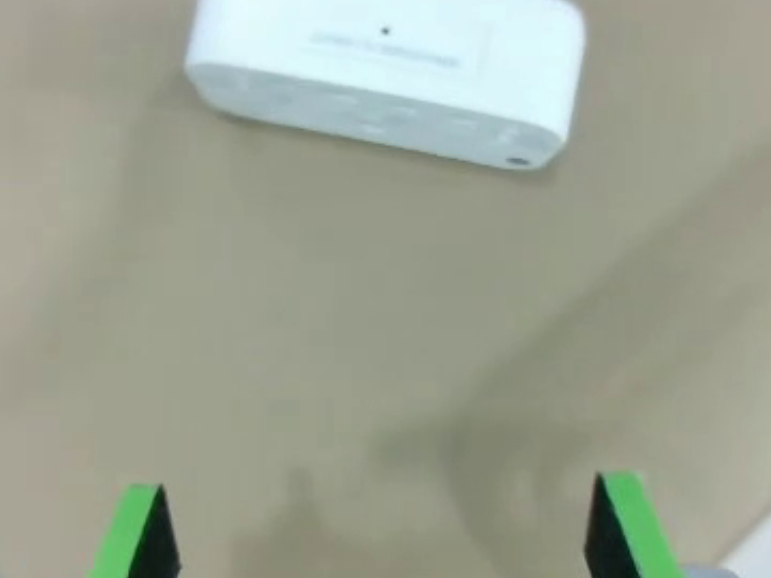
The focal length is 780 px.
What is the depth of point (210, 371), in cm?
30.8
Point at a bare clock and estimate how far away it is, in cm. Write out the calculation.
Location: (384, 54)
Edge pixels: (195, 15), (578, 90)
Span in the image = sqrt((578 - 195)^2 + (90 - 15)^2) = 390 px
Actual span: about 13.3 cm
Distance from the camera = focal length * actual span / span in the image = 780 * 13.3 / 390 = 26.6 cm
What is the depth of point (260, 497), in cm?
30.3
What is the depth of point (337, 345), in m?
0.310
